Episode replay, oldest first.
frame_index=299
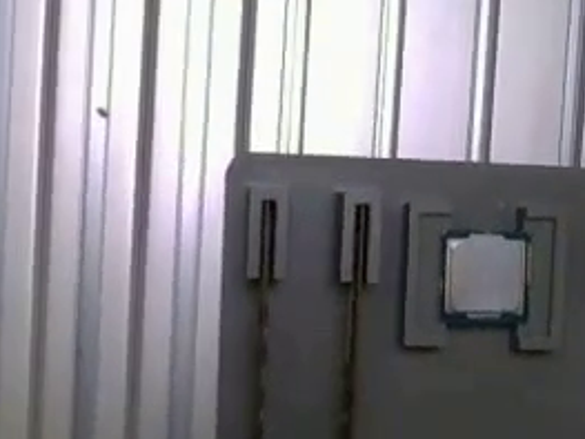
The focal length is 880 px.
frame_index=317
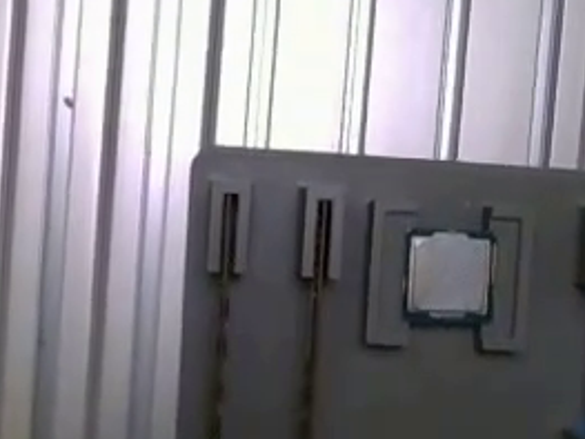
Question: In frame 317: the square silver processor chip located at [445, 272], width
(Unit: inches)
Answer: 1.3 inches

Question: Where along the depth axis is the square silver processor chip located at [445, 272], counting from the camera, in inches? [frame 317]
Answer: 13.7 inches

